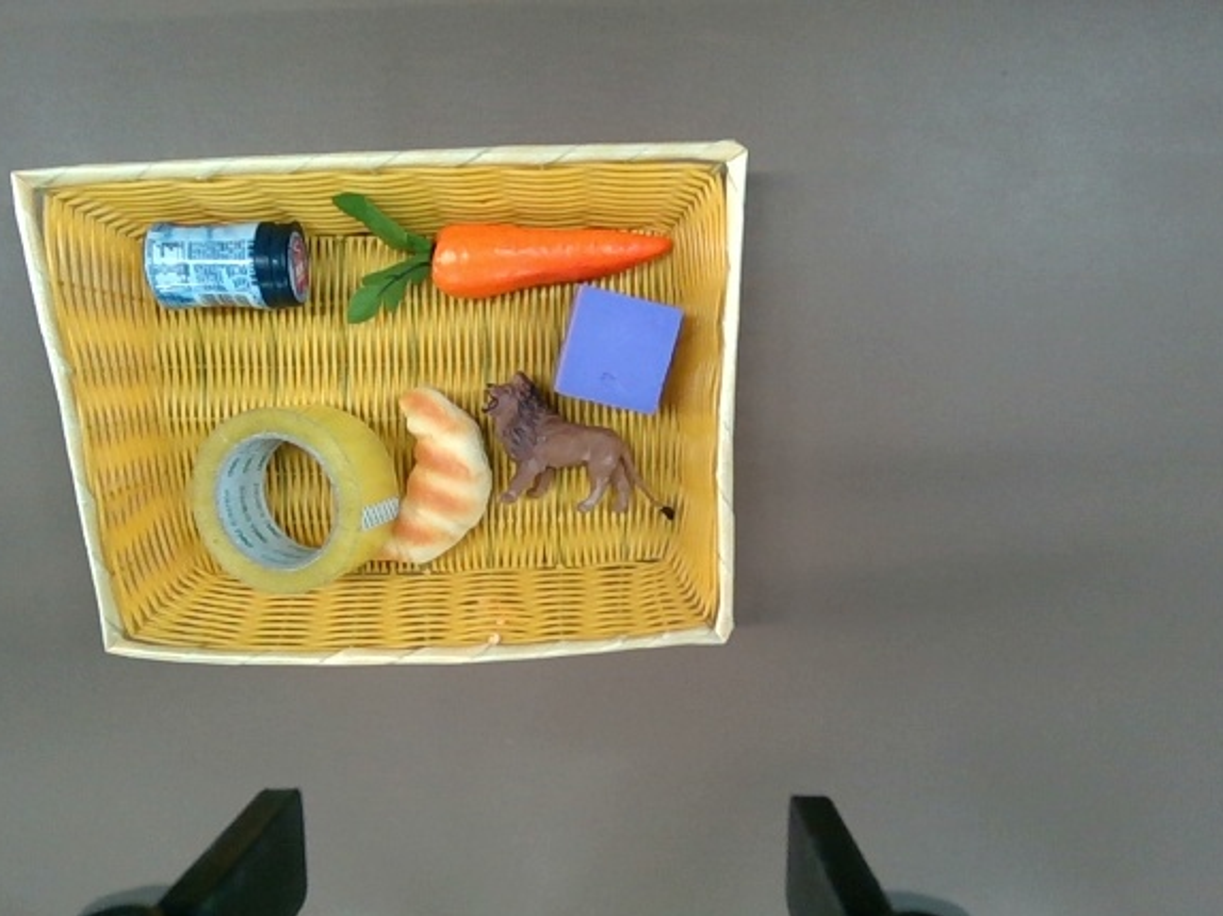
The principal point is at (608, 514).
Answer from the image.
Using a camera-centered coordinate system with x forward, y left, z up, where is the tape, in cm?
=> (49.9, 22.0, -1.4)
